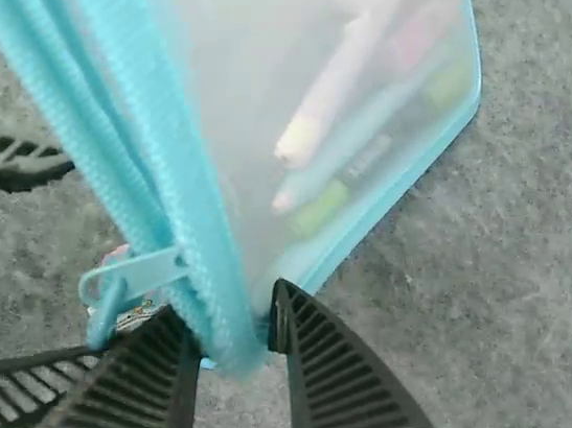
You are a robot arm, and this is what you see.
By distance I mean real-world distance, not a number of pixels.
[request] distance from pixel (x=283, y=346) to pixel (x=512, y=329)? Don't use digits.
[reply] seven inches
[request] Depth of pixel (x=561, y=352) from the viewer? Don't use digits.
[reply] nine inches
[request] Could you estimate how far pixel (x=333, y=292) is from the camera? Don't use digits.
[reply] nine inches
